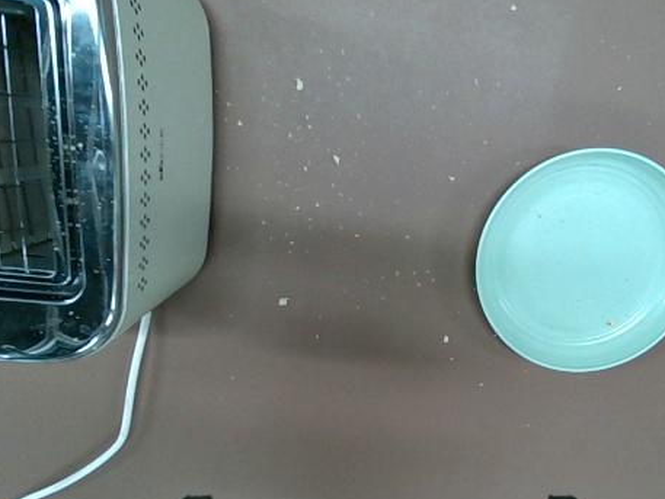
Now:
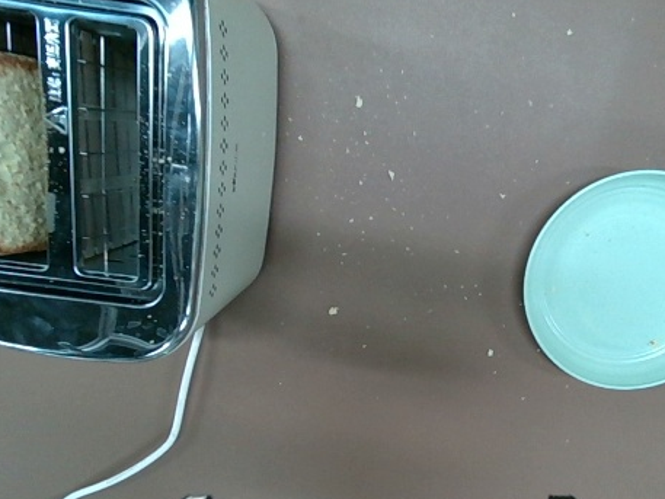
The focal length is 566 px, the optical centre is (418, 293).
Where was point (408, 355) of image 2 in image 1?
[362, 345]
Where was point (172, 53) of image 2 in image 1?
[75, 30]
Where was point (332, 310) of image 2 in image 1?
[282, 301]
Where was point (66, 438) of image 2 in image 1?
[10, 443]
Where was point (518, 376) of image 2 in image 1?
[476, 362]
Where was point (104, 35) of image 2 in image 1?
[4, 13]
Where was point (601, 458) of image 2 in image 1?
[562, 442]
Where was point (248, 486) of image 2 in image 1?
[204, 484]
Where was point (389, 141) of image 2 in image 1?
[332, 125]
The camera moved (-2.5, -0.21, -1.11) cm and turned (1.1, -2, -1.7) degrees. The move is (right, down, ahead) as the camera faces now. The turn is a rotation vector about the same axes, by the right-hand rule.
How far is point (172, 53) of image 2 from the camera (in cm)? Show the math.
In image 1: (75, 30)
Lens distortion: small
Without the rotation = (75, 30) rotated by (-1.1, 2, 1.7) degrees = (112, 39)
Disparity in x = 112 - 172 = -60 px
Pixels from centre = 112 - 418 = -306 px
Depth = (focal length * move right - pixels from centre * move ahead) / disparity = (566 * (-2.5) - (-306) * (-1.11)) / (-60) = (-1415 - 339.66) / (-60) = -1754.66 / (-60) = 29.2 cm
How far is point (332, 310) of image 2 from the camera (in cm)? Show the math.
In image 1: (282, 301)
Lens distortion: small
Without the rotation = (282, 301) rotated by (-1.1, 2, 1.7) degrees = (302, 308)
Disparity in x = 302 - 332 = -30 px
Pixels from centre = 302 - 418 = -116 px
Depth = (focal length * move right - pixels from centre * move ahead) / disparity = (566 * (-2.5) - (-116) * (-1.11)) / (-30) = (-1415 - 128.76) / (-30) = -1543.76 / (-30) = 51.5 cm
